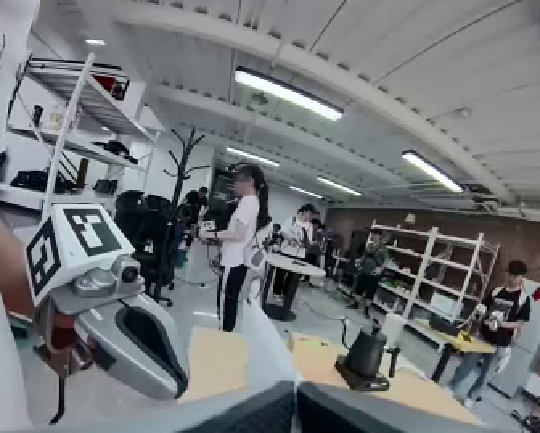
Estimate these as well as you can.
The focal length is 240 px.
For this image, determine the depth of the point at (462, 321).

2.91 m

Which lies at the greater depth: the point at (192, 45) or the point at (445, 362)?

the point at (192, 45)

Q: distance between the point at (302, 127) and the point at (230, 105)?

1.26 m

